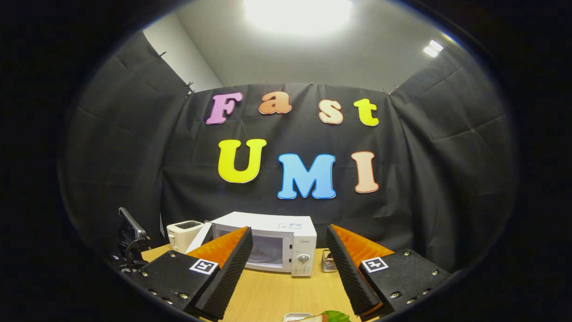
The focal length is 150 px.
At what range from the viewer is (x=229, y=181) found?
87.4 cm

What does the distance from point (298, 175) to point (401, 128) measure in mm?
877

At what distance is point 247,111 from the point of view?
1017 millimetres

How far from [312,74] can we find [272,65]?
66.1 centimetres

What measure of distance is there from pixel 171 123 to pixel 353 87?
1.583m

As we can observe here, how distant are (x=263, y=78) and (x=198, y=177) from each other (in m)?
2.211

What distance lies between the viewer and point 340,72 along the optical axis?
6.170ft

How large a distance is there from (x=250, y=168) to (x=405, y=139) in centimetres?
110.1

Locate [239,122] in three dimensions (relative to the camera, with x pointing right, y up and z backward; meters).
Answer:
(-0.332, 0.309, -0.993)

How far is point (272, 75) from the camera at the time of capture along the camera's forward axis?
214.1 centimetres

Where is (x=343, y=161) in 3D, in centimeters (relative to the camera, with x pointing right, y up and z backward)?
(36.4, -0.2, -90.4)

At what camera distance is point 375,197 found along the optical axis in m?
0.809

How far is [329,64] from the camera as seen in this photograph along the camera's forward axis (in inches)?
69.45

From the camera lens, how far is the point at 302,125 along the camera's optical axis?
0.967m

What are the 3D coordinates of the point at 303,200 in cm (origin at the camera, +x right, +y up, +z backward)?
(10.2, -26.7, -85.0)

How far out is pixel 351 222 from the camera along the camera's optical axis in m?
0.784

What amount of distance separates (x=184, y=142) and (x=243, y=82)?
6.565ft

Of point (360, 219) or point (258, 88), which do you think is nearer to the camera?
point (360, 219)

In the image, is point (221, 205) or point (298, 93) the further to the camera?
point (298, 93)

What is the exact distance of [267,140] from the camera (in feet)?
3.099
